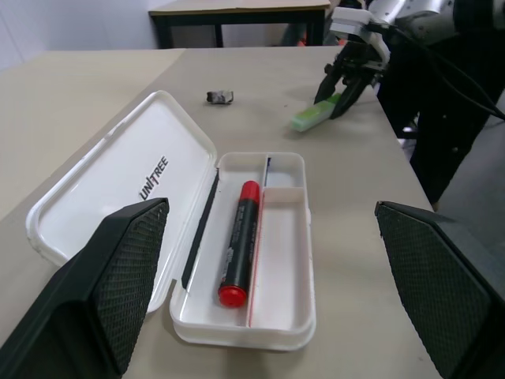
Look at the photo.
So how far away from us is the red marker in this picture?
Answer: ~18 centimetres.
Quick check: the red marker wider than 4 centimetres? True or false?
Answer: False.
